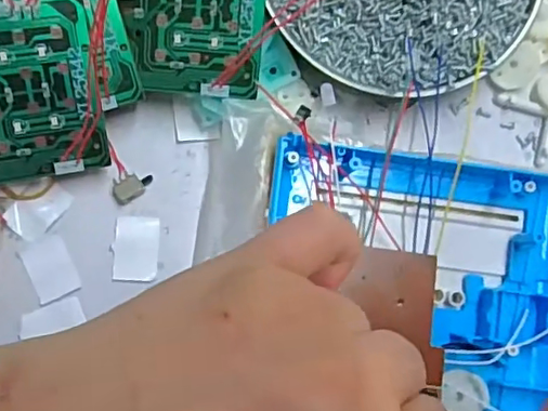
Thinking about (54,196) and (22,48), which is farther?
(54,196)

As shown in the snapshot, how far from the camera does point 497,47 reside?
0.947 ft

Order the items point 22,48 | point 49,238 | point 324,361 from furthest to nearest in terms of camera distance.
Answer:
point 49,238, point 22,48, point 324,361

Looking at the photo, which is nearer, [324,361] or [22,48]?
[324,361]

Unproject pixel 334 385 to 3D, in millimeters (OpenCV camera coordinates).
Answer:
(14, 42, 143)

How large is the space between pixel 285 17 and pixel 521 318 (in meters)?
0.168

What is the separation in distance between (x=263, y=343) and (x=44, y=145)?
158mm

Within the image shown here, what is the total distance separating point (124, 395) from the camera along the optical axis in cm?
13.5

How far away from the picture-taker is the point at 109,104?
26.4cm

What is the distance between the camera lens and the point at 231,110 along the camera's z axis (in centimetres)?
26.6

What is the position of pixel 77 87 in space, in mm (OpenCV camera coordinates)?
(-84, -51, 256)

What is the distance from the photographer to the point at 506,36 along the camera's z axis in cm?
29.0

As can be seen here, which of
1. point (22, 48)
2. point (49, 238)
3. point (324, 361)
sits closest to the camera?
point (324, 361)

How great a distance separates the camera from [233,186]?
0.262 m

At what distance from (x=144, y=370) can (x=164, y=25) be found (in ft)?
0.554

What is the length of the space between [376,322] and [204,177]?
0.103 meters

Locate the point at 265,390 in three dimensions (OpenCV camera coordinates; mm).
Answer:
(-2, 43, 138)

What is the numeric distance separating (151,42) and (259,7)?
0.049 meters

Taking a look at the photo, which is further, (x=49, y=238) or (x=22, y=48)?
(x=49, y=238)

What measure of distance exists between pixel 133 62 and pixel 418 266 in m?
0.150

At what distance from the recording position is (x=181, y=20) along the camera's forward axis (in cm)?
26.1

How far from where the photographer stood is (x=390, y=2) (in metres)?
0.292

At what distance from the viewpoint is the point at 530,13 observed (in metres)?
0.295
